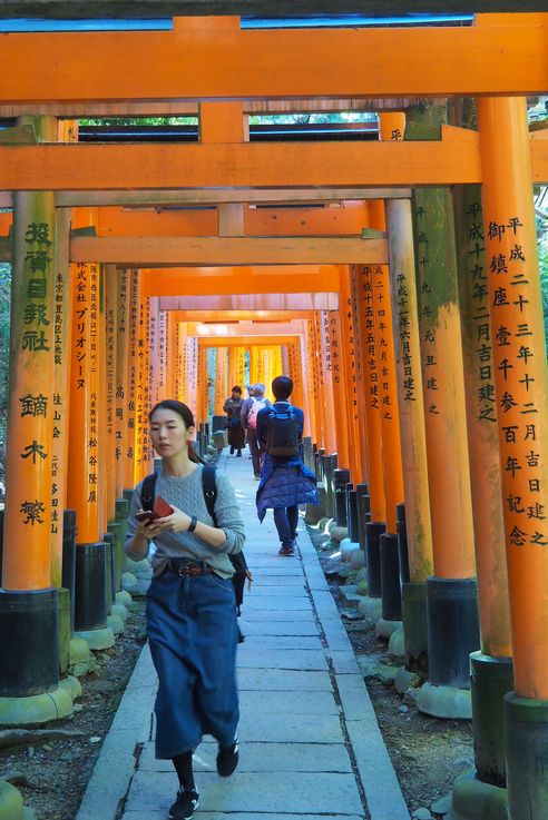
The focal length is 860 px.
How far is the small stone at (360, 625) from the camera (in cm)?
677.3
